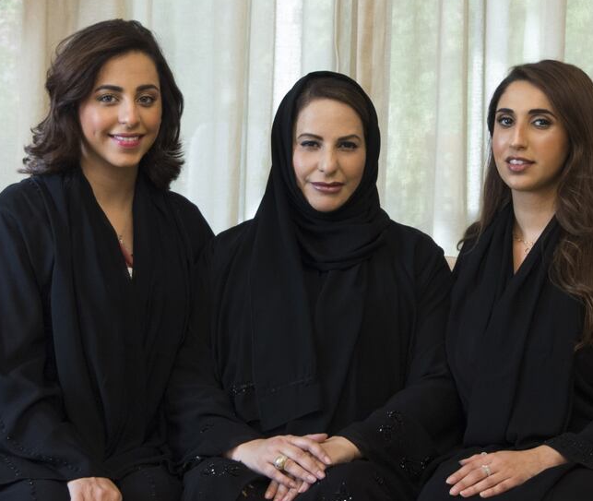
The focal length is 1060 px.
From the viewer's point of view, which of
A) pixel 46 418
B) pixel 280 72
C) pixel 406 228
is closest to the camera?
pixel 46 418

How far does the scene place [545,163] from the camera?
258cm

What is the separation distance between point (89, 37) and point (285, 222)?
0.68 metres

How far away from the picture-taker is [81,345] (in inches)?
98.0

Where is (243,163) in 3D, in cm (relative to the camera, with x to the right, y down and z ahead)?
(-19, -31, 383)

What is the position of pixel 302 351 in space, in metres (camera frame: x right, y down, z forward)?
(0.02, 0.25, 2.62)

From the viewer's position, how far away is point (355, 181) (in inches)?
109

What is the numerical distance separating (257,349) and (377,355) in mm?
303

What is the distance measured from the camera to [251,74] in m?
3.82

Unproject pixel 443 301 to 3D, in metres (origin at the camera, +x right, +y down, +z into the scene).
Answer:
(0.38, 0.13, 2.76)

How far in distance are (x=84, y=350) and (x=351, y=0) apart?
6.08 feet

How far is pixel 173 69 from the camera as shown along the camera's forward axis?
12.5ft

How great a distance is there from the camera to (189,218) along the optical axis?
2892 mm

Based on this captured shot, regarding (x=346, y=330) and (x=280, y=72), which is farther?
(x=280, y=72)

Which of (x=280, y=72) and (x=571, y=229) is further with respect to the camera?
(x=280, y=72)

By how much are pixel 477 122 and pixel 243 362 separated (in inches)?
66.0

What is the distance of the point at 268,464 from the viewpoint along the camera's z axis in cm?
241

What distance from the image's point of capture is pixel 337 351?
2.64m

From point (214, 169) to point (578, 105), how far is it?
1.56 meters

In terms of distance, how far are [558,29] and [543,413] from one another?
1826 mm

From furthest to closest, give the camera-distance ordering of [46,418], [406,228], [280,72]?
[280,72] > [406,228] > [46,418]

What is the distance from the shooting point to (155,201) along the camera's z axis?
2813mm
